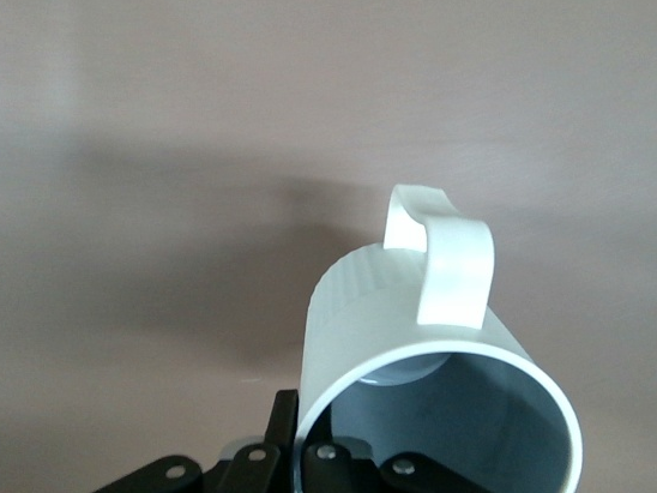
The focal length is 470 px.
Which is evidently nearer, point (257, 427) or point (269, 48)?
point (269, 48)

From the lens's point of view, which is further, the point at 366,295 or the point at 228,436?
the point at 228,436

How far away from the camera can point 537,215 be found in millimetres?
288

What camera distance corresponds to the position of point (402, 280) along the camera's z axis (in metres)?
0.157

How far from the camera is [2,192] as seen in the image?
285mm

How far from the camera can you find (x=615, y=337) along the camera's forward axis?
302 mm

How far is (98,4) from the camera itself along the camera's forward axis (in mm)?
268

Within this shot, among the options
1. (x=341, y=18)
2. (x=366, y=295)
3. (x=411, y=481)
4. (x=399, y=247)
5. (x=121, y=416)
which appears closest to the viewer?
(x=411, y=481)

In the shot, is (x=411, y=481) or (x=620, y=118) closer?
(x=411, y=481)

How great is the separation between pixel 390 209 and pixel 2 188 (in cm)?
24.8

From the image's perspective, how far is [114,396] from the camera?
30.7 centimetres

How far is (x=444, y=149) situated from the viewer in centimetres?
28.1

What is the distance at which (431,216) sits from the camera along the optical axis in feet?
0.429

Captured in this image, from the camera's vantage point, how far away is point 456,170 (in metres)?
0.284

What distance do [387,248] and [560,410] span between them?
3.38 inches

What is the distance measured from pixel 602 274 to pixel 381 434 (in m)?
0.195

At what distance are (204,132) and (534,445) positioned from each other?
9.24 inches

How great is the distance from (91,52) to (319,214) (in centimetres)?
16.4

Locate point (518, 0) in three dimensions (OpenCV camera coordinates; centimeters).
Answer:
(11.1, -14.4, 26.8)

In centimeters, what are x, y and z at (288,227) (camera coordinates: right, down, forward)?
(-2.5, -1.2, 28.9)

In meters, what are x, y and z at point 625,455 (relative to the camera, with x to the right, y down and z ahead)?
(0.206, 0.145, 0.316)

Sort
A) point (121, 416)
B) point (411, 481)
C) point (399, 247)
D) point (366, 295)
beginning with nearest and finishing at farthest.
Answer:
point (411, 481)
point (366, 295)
point (399, 247)
point (121, 416)

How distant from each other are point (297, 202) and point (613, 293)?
212 millimetres
